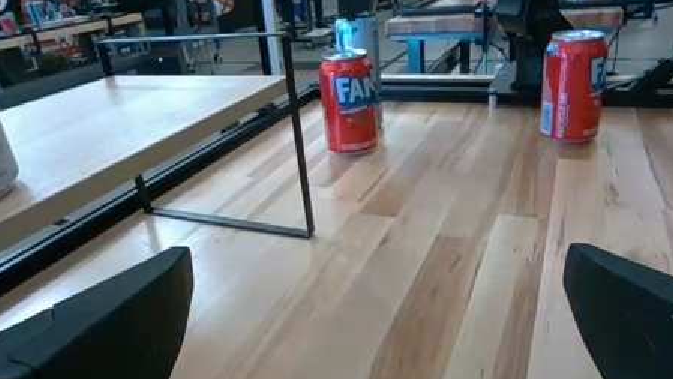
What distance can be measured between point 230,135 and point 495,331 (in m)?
0.492

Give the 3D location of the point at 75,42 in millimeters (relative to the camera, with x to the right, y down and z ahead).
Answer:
(-1749, -984, 3214)

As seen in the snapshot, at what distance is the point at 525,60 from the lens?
0.717 meters

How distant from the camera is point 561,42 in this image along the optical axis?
1.784 ft

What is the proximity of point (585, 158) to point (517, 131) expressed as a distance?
0.114m

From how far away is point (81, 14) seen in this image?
10.782ft

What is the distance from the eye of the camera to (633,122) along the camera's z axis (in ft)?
2.050

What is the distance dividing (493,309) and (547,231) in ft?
0.391

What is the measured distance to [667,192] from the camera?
45.3 cm

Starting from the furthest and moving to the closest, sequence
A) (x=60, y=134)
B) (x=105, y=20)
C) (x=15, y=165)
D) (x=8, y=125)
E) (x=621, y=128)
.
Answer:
(x=105, y=20) > (x=621, y=128) > (x=8, y=125) > (x=60, y=134) > (x=15, y=165)

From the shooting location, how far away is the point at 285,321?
343mm

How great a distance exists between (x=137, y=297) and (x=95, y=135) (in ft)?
0.783

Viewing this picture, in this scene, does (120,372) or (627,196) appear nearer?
(120,372)

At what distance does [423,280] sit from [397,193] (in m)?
0.152

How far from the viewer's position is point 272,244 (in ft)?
1.442

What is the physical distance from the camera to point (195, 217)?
0.501m

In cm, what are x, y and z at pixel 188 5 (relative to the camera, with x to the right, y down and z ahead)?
(-127.6, -158.3, 413.4)

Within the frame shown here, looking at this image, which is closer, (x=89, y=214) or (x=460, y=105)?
(x=89, y=214)

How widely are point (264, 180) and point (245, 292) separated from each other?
215 mm

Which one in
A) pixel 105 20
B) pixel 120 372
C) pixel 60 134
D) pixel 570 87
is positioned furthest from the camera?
pixel 105 20

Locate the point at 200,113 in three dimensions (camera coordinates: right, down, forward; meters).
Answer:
(-0.088, -0.049, 0.310)

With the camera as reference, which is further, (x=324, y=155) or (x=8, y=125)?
(x=324, y=155)

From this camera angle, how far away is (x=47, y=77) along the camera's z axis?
3086mm
